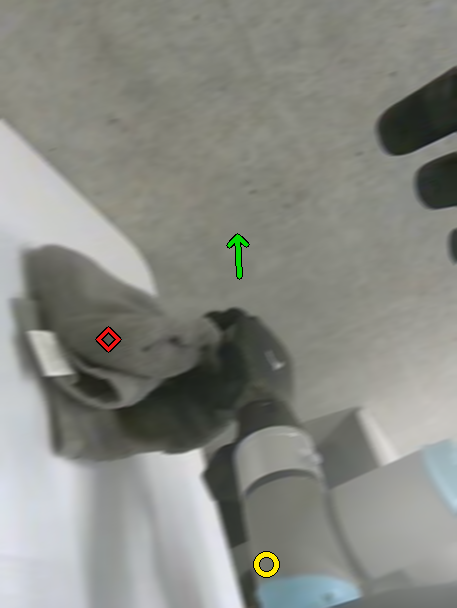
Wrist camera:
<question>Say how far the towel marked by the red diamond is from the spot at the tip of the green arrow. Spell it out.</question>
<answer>fifty-five centimetres</answer>
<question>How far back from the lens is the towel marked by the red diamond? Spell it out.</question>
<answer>forty-eight centimetres</answer>
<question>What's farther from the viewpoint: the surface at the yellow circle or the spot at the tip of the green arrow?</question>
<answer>the spot at the tip of the green arrow</answer>
